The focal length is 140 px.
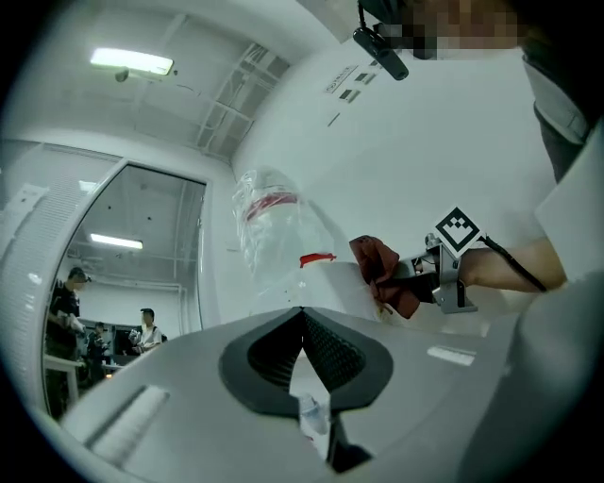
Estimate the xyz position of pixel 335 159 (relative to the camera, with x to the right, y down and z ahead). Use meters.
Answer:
(0.130, -0.315, 0.514)

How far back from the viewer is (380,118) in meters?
0.388

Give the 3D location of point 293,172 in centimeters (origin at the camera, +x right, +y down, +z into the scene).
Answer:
(-4.8, -34.7, 69.3)

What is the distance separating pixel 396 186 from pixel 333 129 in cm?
40.9

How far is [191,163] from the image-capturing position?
1277 millimetres

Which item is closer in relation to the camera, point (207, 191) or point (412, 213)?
point (412, 213)

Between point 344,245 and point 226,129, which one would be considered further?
point 226,129

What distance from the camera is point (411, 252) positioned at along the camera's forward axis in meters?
0.308

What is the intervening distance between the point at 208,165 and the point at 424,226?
2.055 meters

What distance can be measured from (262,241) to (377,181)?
0.376 meters

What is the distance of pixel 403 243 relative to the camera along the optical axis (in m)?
0.325

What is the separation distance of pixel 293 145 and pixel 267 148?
0.369 m

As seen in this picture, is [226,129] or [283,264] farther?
[226,129]

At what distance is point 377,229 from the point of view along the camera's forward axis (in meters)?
0.380

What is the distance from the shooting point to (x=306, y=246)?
305mm

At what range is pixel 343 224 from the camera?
0.460m

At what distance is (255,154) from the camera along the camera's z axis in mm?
1137

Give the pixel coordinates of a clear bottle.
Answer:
(273,235)
